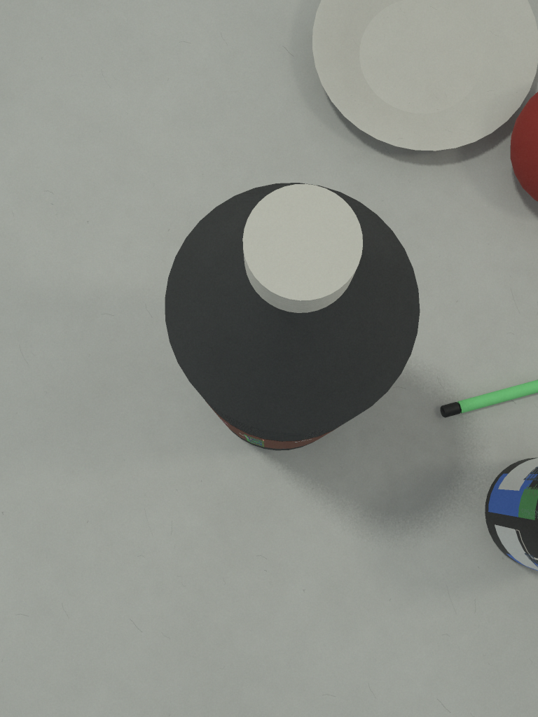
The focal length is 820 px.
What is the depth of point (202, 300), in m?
0.253
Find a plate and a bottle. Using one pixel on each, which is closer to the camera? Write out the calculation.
Plate: at (426, 66), depth ≈ 53.7 cm
Bottle: at (291, 311), depth ≈ 21.7 cm
Depths: 21.7 < 53.7
Closer to the camera: bottle
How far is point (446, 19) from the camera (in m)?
0.541
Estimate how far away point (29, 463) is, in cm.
50.4
